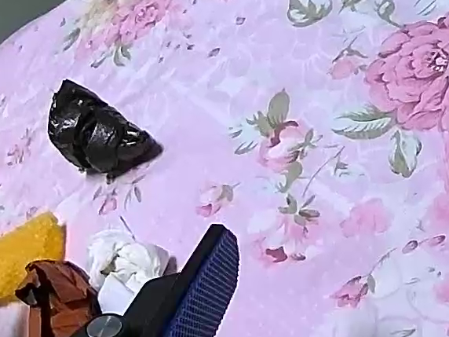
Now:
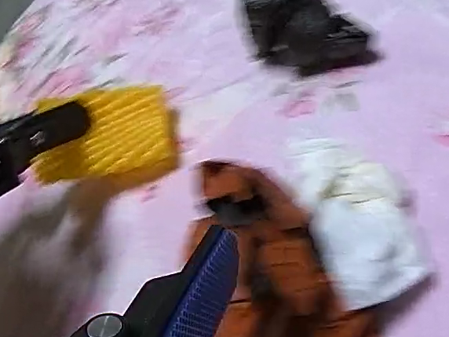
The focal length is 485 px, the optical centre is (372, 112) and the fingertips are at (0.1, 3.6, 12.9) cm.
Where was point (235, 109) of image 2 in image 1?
[72, 215]
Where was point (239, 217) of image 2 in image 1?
[37, 299]
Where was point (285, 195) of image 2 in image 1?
[69, 278]
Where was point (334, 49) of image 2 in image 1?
[124, 153]
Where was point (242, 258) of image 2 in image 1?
[41, 326]
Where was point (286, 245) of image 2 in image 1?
[69, 313]
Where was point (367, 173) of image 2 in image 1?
[131, 252]
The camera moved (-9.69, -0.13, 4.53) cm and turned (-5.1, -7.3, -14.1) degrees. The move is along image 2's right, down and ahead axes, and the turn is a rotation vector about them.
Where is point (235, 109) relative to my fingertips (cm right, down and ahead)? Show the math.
Match in image 1: (72, 215)
Lens distortion: too large to triangulate
Depth by eye ≈ 24.9 cm
Right of the camera ≈ -7.2 cm
Down from the camera ≈ -0.1 cm
Offset = (right, down, depth) − fingertips = (-7.2, -0.1, 24.9) − (0.1, 3.6, 12.9) = (-7.3, -3.7, 12.0) cm
If I closed now, would that point be between the fingertips? no
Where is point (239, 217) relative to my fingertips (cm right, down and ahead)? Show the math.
Match in image 1: (37, 299)
Lens distortion: too large to triangulate
Depth by eye ≈ 14.1 cm
Right of the camera ≈ -4.0 cm
Down from the camera ≈ 3.2 cm
Offset = (right, down, depth) − fingertips = (-4.0, 3.2, 14.1) − (0.1, 3.6, 12.9) = (-4.1, -0.4, 1.2) cm
If I closed now, would that point be between the fingertips? maybe
